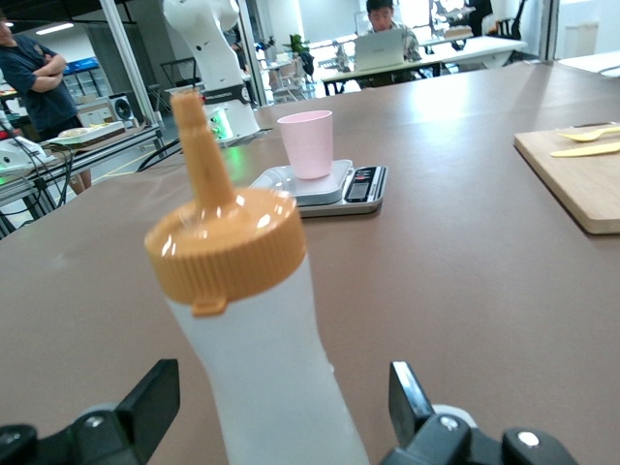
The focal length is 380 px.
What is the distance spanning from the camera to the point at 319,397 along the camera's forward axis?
144 mm

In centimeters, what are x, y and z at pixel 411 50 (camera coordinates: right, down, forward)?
(69.1, -128.3, 260.6)

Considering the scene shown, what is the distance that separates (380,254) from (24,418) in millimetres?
331

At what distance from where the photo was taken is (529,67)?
1.380 meters

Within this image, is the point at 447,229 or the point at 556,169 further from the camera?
the point at 556,169

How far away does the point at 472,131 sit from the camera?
745 mm

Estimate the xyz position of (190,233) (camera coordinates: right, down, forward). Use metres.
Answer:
(-0.037, 0.000, 0.113)

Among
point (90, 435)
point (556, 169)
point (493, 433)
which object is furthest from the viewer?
point (556, 169)

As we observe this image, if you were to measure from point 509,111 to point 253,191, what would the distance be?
883 millimetres

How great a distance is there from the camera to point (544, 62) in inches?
56.09

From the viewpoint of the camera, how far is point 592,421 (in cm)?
20.1

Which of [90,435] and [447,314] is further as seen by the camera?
[447,314]

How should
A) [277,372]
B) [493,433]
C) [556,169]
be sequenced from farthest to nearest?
[556,169]
[493,433]
[277,372]

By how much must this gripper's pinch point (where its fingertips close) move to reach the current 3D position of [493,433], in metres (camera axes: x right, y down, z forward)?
(0.111, 0.050, 0.041)

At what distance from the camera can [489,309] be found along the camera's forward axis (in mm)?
292

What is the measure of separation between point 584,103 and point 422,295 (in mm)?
750

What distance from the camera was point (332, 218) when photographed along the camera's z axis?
19.41 inches

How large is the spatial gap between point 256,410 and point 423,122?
872 mm

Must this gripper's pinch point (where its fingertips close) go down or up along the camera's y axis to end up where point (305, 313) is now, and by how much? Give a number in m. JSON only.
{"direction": "up", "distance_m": 0.032}

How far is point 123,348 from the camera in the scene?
0.331 metres

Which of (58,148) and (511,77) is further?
(58,148)

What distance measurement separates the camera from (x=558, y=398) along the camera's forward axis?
217mm

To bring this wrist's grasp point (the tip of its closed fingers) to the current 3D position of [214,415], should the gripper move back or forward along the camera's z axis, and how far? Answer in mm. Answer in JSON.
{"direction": "forward", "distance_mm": 87}

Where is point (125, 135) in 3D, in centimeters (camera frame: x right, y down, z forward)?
(-95.0, -50.3, 189.2)

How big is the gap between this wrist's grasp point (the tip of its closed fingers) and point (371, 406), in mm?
99

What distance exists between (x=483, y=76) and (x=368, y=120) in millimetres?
660

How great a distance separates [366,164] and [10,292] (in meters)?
0.561
